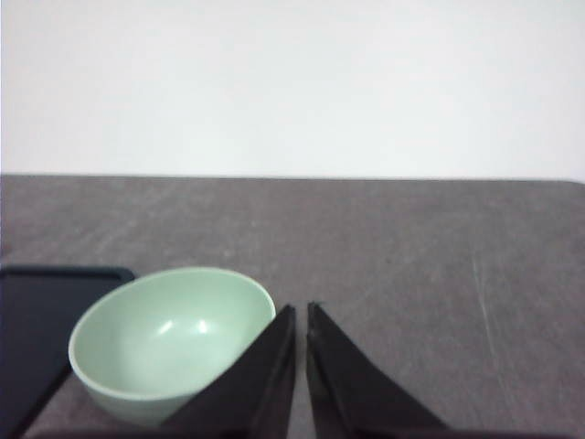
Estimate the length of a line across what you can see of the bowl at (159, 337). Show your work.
Actual span ≈ 13.9 cm
Opposite edges: (90, 393), (238, 273)
Apparent span = √((238 − 90)² + (393 − 273)²) = 191 px
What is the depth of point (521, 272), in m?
0.449
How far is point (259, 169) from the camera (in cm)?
73.9
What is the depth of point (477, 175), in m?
0.720
